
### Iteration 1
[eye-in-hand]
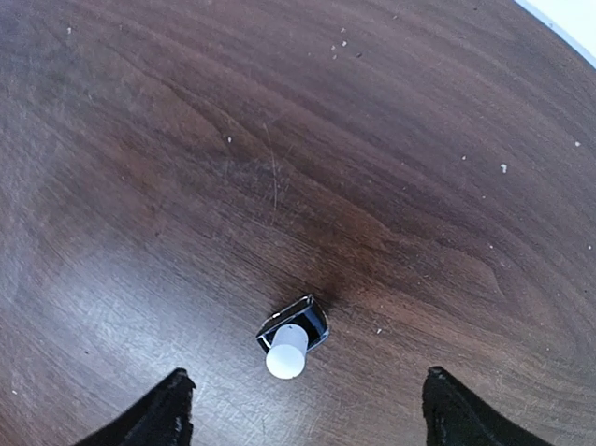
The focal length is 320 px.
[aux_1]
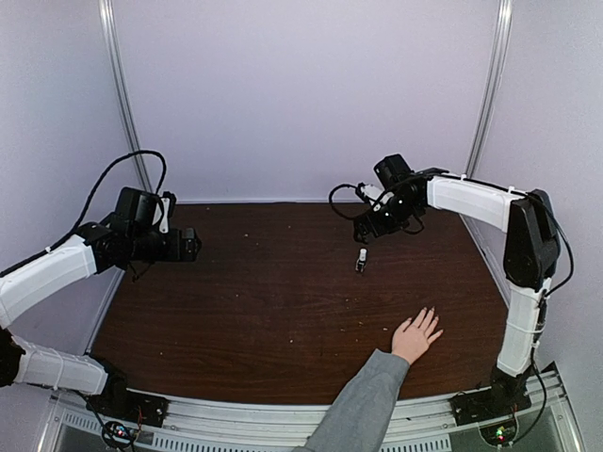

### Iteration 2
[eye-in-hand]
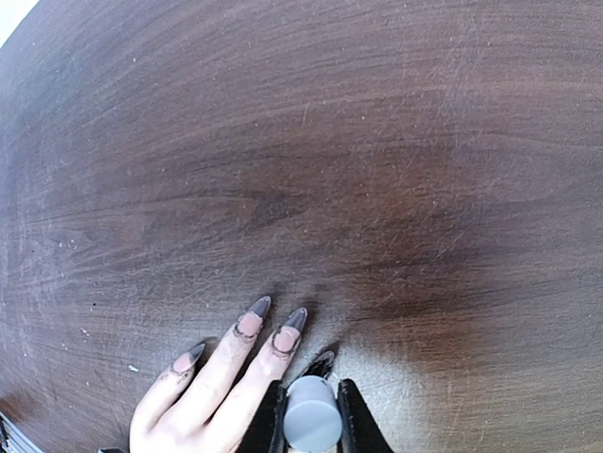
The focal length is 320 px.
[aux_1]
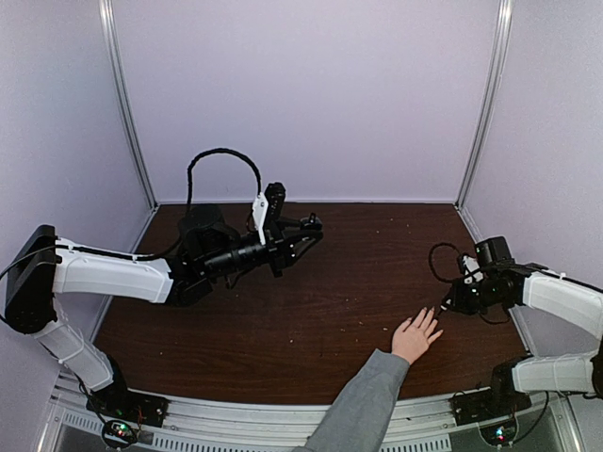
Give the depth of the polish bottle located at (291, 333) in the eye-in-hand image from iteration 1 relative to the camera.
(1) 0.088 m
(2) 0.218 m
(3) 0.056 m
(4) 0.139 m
(4)
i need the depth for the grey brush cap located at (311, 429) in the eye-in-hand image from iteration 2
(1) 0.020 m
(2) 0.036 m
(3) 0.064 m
(3)
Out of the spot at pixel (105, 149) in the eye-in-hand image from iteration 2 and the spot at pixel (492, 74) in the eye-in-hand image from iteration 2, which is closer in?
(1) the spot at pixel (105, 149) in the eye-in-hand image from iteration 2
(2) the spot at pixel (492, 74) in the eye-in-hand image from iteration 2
(2)
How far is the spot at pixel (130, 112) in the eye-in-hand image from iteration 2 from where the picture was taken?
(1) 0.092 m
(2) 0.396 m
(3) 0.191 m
(3)
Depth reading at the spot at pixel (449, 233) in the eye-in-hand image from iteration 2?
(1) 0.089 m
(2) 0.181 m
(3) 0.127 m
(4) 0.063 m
(3)
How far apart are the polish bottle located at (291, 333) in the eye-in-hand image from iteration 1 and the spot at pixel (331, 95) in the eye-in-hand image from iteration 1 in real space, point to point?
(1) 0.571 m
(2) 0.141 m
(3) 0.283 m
(2)
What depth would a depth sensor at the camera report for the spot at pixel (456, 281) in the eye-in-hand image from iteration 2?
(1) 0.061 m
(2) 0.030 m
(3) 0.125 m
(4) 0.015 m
(3)
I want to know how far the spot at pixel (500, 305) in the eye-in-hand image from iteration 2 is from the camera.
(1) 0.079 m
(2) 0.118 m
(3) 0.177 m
(2)
